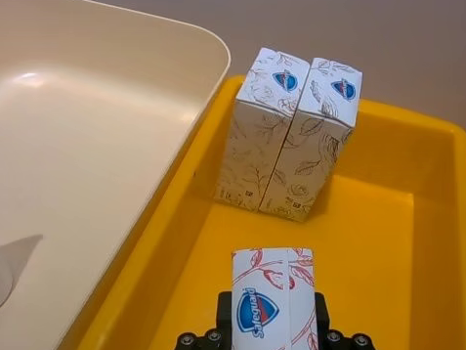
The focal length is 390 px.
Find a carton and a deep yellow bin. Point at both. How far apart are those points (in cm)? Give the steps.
Carton: at (322, 124), depth ≈ 22.1 cm
Deep yellow bin: at (390, 230), depth ≈ 30.1 cm
Gap in the image plane ≈ 9.2 cm
Depth gap = 30.1 - 22.1 = 8.0 cm
Total distance = √(gap in the image plane² + depth gap²) = √(9.2² + 8.0²) = 12.2 cm
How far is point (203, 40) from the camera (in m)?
0.31
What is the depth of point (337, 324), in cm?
25.6
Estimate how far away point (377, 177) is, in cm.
31.8
